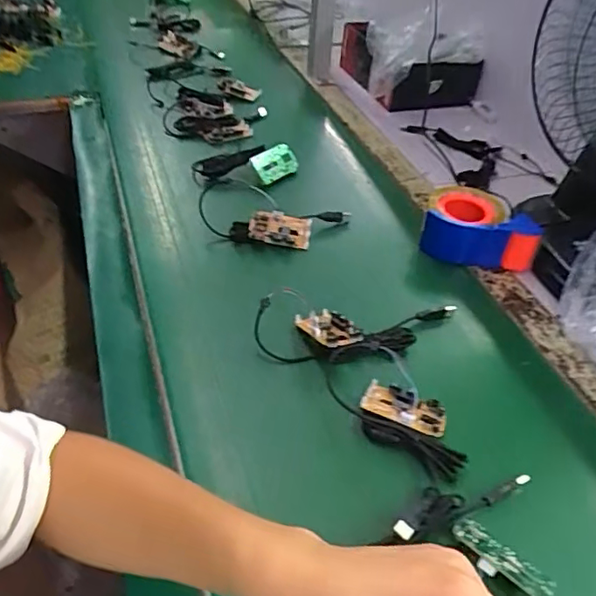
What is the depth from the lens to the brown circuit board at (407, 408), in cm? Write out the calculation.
Edge pixels: (363, 394), (446, 423)
Actual size across the line of sight: about 8.4 cm
Size in pixels = sqrt((446 - 363)^2 + (423 - 394)^2) = 88 px
Focal length: about 560 px
Depth = focal length * actual size / size in pixels = 560 * 8.4 / 88 = 53.5 cm
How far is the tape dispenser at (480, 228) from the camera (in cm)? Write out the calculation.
Edge pixels: (424, 217), (540, 243)
Actual size across the line of sight: about 15.5 cm
Size in pixels = sqrt((540 - 424)^2 + (243 - 217)^2) = 119 px
Depth = focal length * actual size / size in pixels = 560 * 15.5 / 119 = 72.9 cm
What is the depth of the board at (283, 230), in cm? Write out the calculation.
Edge pixels: (248, 223), (310, 234)
Actual size across the line of sight: about 8.2 cm
Size in pixels = sqrt((310 - 248)^2 + (234 - 223)^2) = 63 px
Depth = focal length * actual size / size in pixels = 560 * 8.2 / 63 = 72.9 cm
